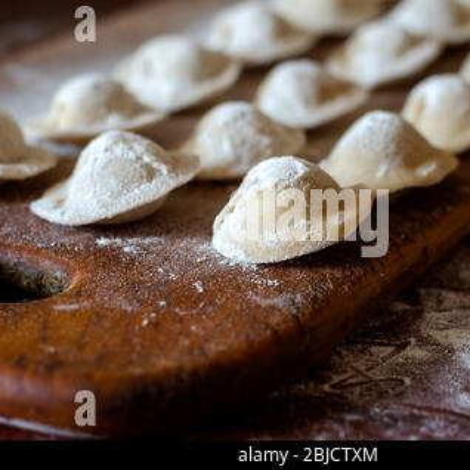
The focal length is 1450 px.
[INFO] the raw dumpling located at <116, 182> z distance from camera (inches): 15.9
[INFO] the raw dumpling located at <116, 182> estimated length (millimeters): 48
